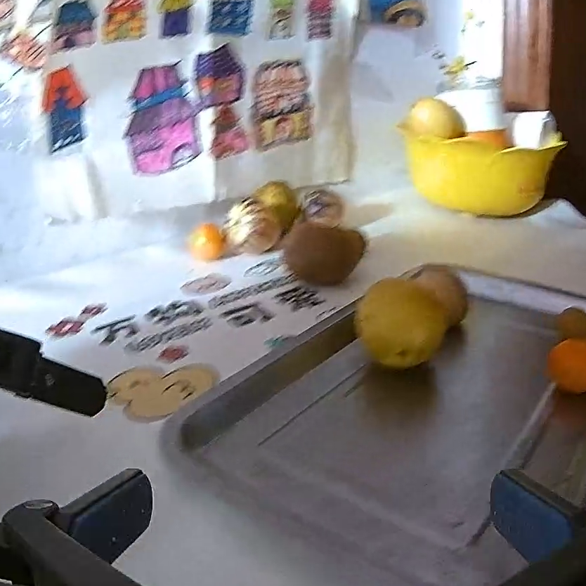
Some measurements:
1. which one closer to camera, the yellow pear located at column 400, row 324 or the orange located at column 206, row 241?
The yellow pear is nearer the lens.
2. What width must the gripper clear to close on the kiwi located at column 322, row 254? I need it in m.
Around 0.062 meters across.
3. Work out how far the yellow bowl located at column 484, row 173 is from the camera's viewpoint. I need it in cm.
53.4 centimeters, roughly.
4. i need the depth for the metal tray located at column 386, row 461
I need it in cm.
The depth is 25.3 centimeters.
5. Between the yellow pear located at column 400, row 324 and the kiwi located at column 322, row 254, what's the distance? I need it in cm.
The distance is about 13.4 centimeters.
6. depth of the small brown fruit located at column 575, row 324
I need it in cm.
It's 32.5 centimeters away.
